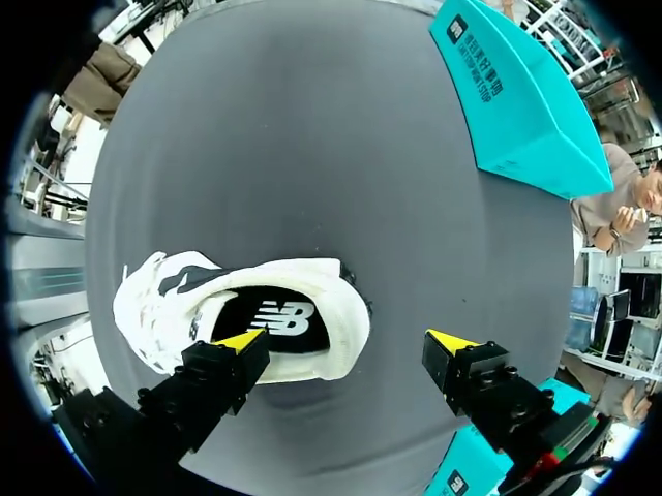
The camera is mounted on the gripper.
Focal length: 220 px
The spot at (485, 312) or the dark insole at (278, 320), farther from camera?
the spot at (485, 312)

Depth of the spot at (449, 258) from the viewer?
23.1 centimetres

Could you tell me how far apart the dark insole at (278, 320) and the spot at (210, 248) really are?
11.3 centimetres

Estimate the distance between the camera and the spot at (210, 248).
19.9 centimetres

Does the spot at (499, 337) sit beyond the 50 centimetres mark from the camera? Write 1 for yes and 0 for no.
0

